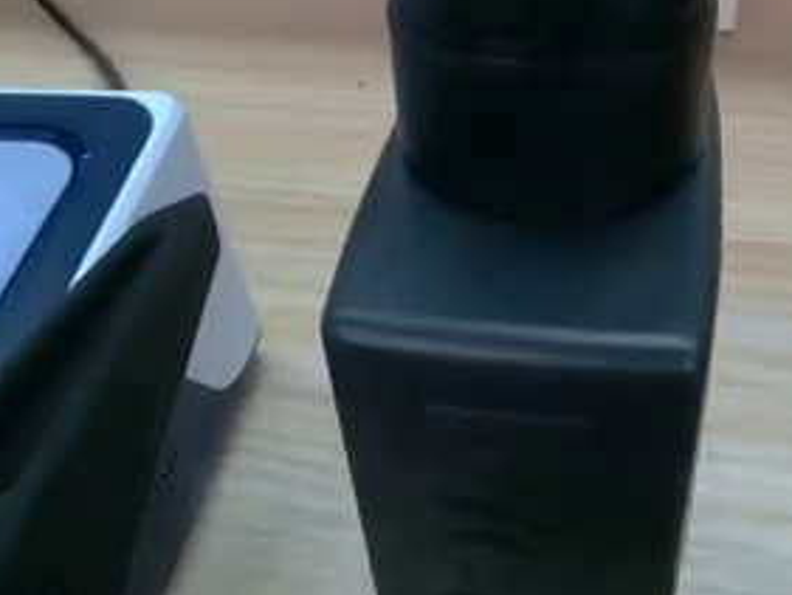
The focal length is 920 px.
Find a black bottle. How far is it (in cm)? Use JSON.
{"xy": [520, 320], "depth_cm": 7.7}
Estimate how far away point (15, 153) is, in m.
0.17
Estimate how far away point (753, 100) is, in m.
0.30
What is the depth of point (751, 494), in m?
0.18
